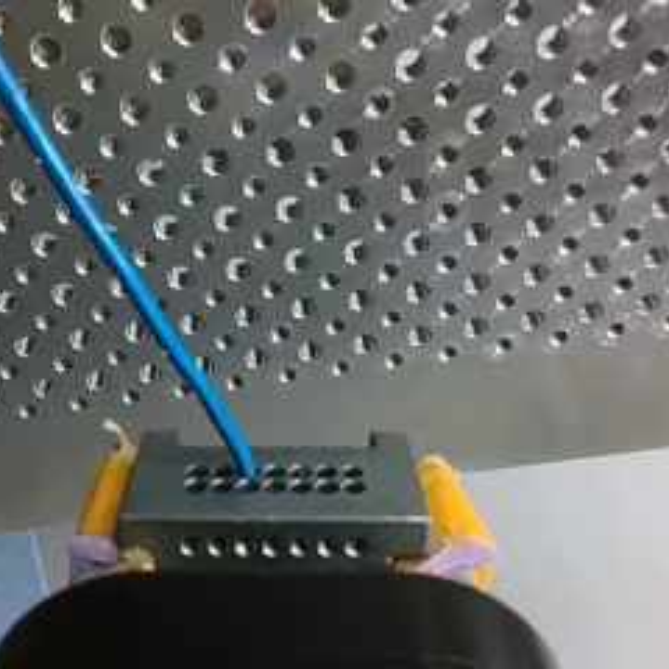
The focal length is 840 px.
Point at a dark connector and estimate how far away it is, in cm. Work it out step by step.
Position in the image: (271, 517)
Edge pixels: (124, 501), (425, 501)
Apparent size = 425 - 124 = 301 px
True size ≈ 4.0 cm
Distance = focal length · true size / apparent size = 840 · 4.0 / 301 = 11.2 cm
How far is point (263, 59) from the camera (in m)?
0.237
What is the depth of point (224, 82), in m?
0.241
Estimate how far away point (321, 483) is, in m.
0.116
